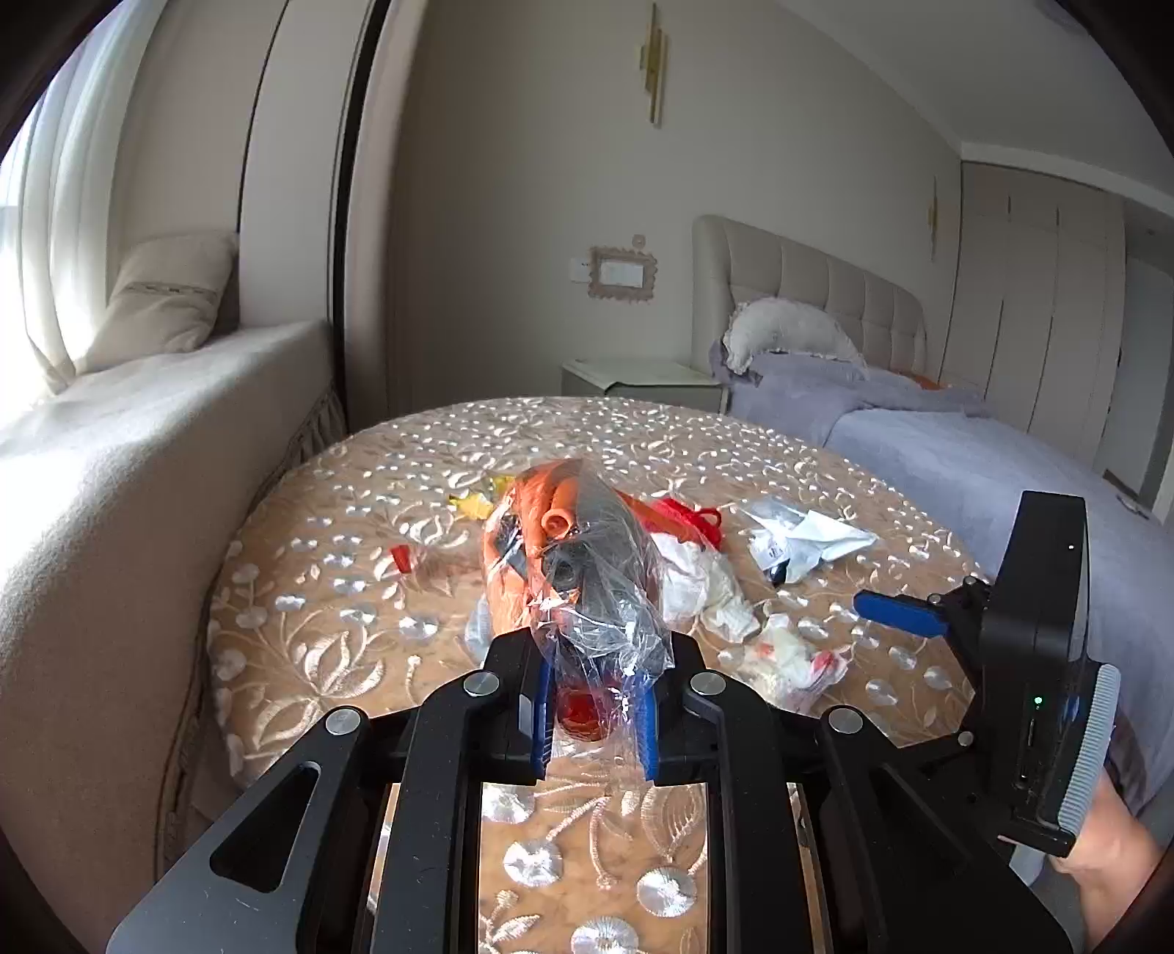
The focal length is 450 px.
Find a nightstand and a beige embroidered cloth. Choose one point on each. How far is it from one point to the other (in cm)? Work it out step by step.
Nightstand: at (646, 379), depth ~ 141.8 cm
Beige embroidered cloth: at (315, 624), depth ~ 24.4 cm
Offset across the image ~ 57.3 cm
Depth offset = 141.8 - 24.4 = 117.4 cm
Straight-line distance = sqrt(offset across the image**2 + depth offset**2) = sqrt(57.3**2 + 117.4**2) = 130.6 cm
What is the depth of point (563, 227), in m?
1.378
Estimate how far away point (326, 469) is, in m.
0.435
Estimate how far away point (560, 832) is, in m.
0.155
